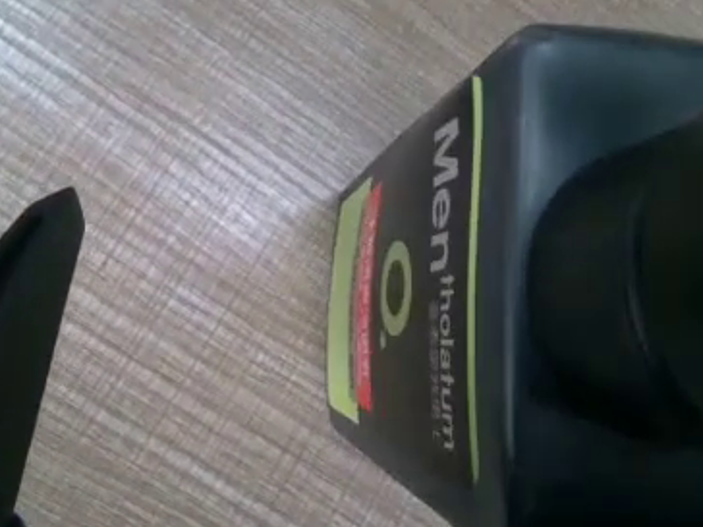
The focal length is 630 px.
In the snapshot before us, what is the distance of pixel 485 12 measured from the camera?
0.630 ft

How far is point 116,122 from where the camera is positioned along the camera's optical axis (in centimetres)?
15.7

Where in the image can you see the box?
(472, 259)

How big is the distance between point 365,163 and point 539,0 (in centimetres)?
7.8

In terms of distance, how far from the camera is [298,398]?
0.544 ft

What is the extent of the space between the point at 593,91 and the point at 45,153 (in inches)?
5.06

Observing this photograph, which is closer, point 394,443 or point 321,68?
point 394,443

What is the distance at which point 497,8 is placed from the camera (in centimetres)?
19.3

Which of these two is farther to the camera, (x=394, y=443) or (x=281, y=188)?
(x=281, y=188)

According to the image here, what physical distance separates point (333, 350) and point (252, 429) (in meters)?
0.029

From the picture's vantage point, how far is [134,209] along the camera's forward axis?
6.17 inches

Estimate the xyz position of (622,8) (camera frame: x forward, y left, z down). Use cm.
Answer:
(20.7, -8.5, -8.1)

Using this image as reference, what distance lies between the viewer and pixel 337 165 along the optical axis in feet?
0.572

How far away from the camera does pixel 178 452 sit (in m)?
0.155

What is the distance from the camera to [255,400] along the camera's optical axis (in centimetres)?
16.2

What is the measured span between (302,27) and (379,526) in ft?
0.449

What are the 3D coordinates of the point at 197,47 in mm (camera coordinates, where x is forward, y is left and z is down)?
(165, 42, -59)
